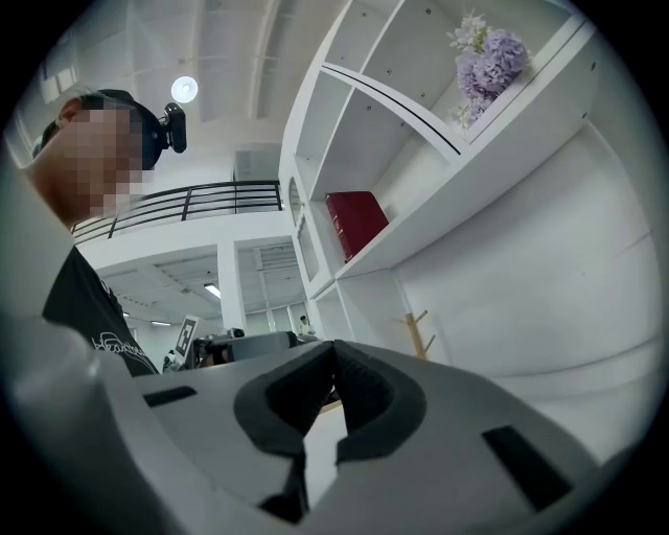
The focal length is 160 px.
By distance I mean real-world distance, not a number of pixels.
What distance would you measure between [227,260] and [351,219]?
176.9 centimetres

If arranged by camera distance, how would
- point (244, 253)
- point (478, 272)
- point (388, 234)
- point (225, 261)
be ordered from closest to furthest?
point (388, 234) < point (478, 272) < point (225, 261) < point (244, 253)

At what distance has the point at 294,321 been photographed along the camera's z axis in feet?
10.889

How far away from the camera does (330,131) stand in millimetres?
581

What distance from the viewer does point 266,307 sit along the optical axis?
10.789 ft

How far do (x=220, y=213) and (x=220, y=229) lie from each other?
539 mm

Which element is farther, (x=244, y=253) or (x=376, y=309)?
(x=244, y=253)

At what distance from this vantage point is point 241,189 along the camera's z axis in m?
2.264

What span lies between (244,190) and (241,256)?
1.099m

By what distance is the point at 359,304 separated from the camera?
1.500ft

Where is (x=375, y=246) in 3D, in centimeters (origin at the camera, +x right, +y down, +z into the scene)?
(7.9, -3.7, 29.9)

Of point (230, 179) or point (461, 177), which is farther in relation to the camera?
point (230, 179)

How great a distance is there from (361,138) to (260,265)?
2841 mm

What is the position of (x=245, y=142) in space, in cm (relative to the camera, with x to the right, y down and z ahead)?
(-184.5, -252.8, 250.6)

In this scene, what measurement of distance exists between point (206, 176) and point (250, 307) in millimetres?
2941

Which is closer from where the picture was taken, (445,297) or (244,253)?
(445,297)

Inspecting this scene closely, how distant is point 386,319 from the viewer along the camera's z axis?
468mm

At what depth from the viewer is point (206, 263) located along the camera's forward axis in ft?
7.345

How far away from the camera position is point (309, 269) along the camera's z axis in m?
0.676

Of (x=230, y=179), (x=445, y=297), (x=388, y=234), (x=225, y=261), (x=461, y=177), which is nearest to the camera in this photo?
(x=461, y=177)

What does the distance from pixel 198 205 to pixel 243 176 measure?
1.598m

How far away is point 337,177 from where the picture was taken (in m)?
0.491

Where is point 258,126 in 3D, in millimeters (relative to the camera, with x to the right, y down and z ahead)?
(-1538, -2800, 2398)
